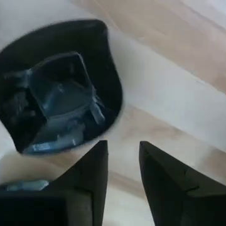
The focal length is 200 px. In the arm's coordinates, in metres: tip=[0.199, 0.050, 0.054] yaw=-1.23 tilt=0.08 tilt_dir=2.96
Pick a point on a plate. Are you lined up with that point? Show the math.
Plate: at (55, 94)
Where the gripper would land: (120, 108)
Offset right in the image ≈ -0.043 m
Offset up in the image ≈ 0.020 m
Image right, in the arm's axes = (cos(yaw), sin(yaw)) = (cos(-1.23), sin(-1.23)) = (0.334, -0.942)
Image up, in the arm's axes = (-sin(yaw), cos(yaw)) = (0.942, 0.334)
Move = offset right · image right + offset up · image up = -0.043 · (0.334, -0.942) + 0.020 · (0.942, 0.334) = (0.004, 0.047) m
Goal = tip + move = (0.199, 0.050) + (0.004, 0.047) = (0.203, 0.097) m
Distance to move = √(0.004² + 0.047²) = 0.047 m
Lined up (within 0.02 m)? 0.047 ≥ 0.02, so no
